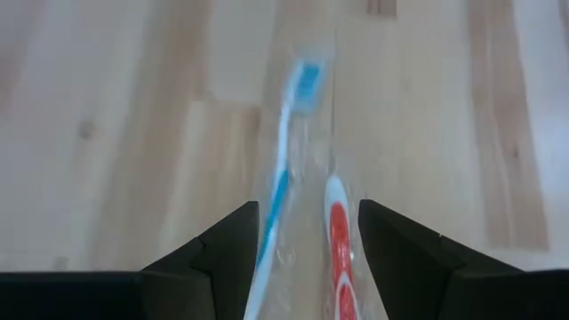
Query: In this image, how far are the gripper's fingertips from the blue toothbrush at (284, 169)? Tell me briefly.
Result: The gap is 6.4 cm.
